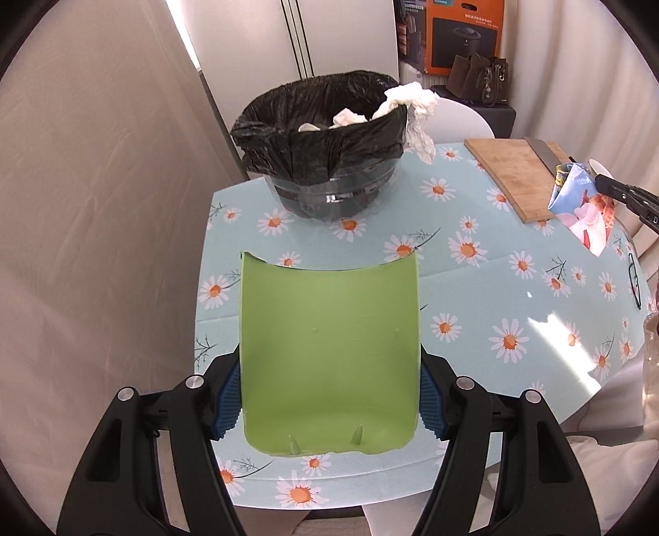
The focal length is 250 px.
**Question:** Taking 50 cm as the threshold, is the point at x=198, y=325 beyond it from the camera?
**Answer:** No.

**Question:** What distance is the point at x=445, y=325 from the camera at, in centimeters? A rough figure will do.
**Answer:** Somewhere near 30 cm.

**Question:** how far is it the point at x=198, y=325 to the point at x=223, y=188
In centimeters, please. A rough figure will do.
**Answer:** 85 cm or so.

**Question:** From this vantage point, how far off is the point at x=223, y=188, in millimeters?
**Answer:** Depth: 1028 mm.

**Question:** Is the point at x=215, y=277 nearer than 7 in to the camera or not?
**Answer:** No.

